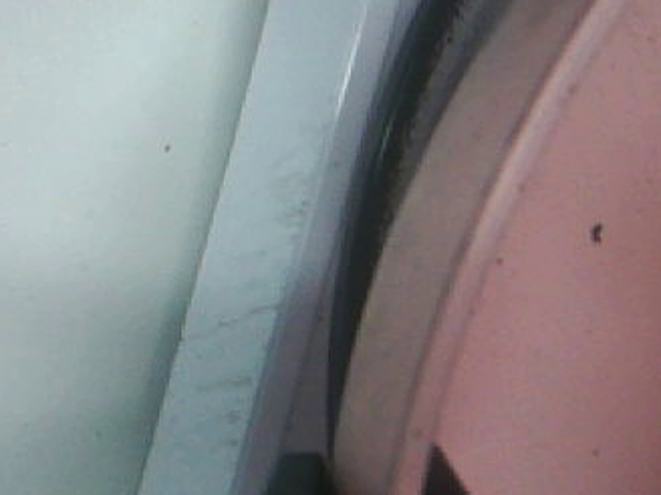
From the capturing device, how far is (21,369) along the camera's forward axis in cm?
18.5

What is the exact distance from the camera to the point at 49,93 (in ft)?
0.59

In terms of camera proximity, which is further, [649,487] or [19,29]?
[19,29]

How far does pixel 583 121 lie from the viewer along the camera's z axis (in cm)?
12.5

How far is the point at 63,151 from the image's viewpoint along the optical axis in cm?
18.3

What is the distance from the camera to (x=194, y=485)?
0.557 feet

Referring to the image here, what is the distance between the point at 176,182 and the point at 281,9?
4.1cm

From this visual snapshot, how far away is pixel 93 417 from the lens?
0.640 feet

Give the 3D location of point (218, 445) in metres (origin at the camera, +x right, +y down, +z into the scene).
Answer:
(-0.018, 0.033, 0.166)

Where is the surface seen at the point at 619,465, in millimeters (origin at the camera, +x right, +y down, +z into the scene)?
(40, 30, 139)

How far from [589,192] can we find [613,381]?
2.7 cm

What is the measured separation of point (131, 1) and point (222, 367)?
7.0 centimetres

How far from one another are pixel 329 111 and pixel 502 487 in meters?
0.07

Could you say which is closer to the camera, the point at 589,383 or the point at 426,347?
the point at 426,347

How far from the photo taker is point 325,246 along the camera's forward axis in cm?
16.3

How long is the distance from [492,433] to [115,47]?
10.4cm

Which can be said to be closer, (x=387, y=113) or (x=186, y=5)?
(x=387, y=113)

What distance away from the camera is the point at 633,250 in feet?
0.44

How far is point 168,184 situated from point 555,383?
0.09m

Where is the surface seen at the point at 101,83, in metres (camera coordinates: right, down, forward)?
(-0.042, -0.030, 0.185)

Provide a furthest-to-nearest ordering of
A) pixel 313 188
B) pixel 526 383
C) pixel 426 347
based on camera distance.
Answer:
pixel 313 188 → pixel 526 383 → pixel 426 347

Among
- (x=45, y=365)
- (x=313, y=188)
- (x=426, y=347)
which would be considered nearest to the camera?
(x=426, y=347)

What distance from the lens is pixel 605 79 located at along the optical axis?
0.409 ft
